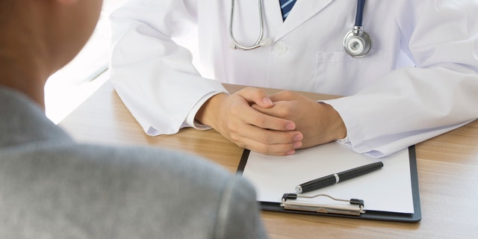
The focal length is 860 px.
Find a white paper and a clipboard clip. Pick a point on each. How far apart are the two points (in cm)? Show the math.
White paper: pixel (329, 163), depth ≈ 116.2 cm
Clipboard clip: pixel (323, 208), depth ≈ 105.0 cm
Difference across the image ≈ 5.3 cm
Depth difference = 116.2 − 105.0 = 11.2 cm
Straight-line distance = √(difference across the image² + depth difference²) = √(5.3² + 11.2²) = 12.4 cm
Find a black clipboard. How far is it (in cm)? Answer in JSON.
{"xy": [368, 213], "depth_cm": 105.6}
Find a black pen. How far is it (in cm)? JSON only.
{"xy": [337, 178], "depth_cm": 110.6}
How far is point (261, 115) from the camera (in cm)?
121.2
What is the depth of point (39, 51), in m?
0.743
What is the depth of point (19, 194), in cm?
67.4
